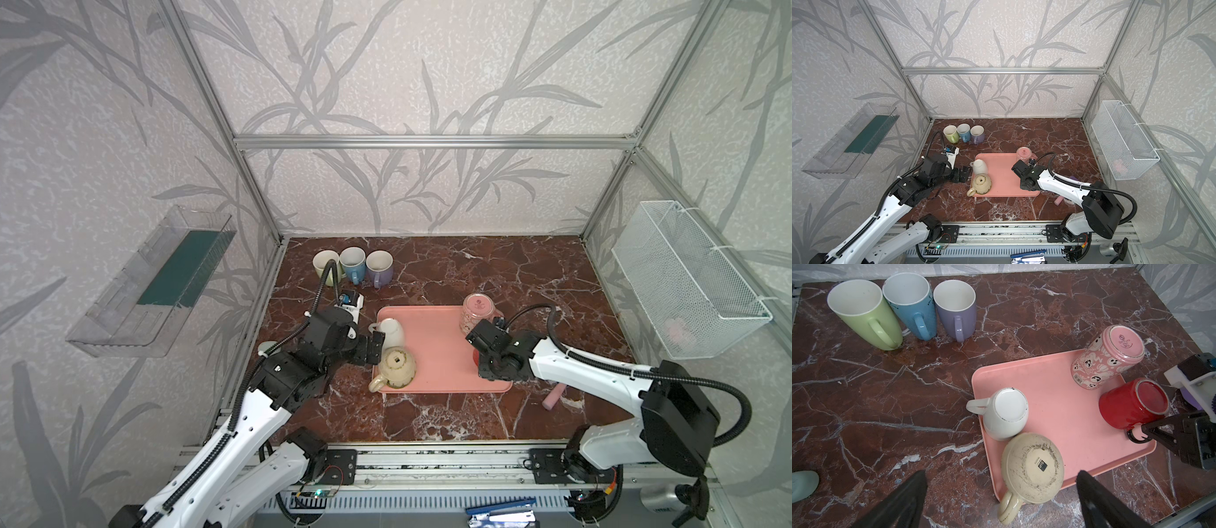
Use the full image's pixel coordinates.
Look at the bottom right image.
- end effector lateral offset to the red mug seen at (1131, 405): 25 cm to the right
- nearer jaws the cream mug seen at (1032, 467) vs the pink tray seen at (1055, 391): the cream mug
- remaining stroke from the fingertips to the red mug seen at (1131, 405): 18 cm
